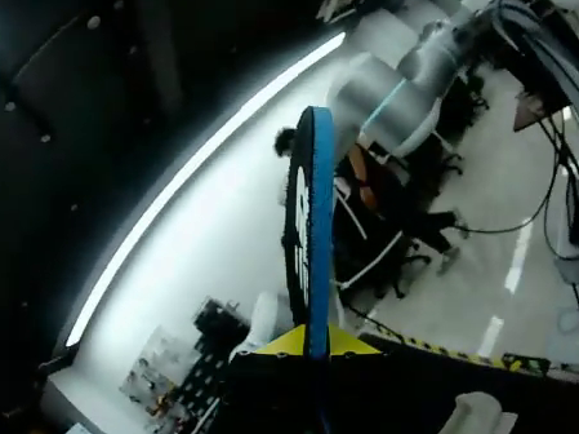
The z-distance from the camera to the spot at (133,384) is 2.55 m.
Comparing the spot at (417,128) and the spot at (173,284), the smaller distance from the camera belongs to the spot at (417,128).
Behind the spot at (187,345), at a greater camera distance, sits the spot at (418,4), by 1.97 m.
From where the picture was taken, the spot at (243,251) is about 3.14 m away.
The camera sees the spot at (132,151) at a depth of 2.88 m.
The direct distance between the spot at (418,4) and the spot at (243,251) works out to 6.73 m.
